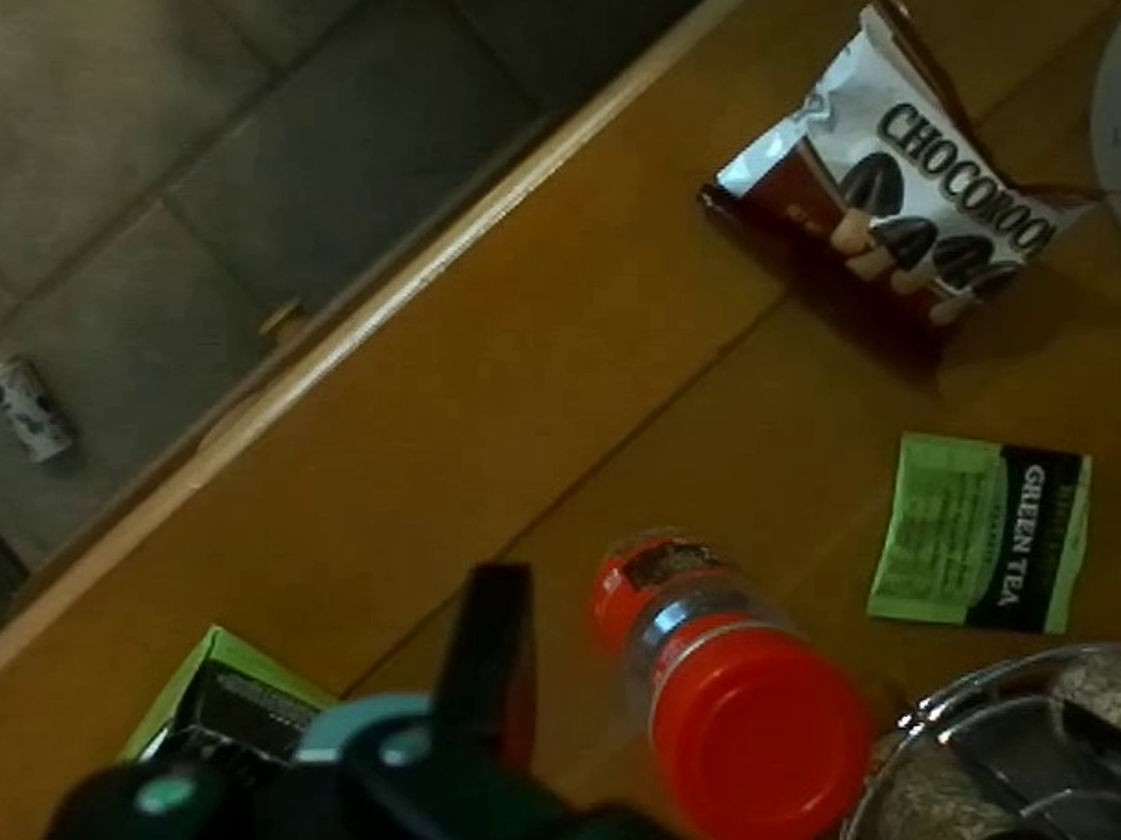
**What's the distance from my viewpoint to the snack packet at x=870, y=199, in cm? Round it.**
42 centimetres.

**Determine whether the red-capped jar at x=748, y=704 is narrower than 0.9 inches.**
No

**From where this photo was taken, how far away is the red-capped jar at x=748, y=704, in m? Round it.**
About 0.33 metres.

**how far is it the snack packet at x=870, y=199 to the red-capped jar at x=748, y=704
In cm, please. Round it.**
About 17 centimetres, straight-line.

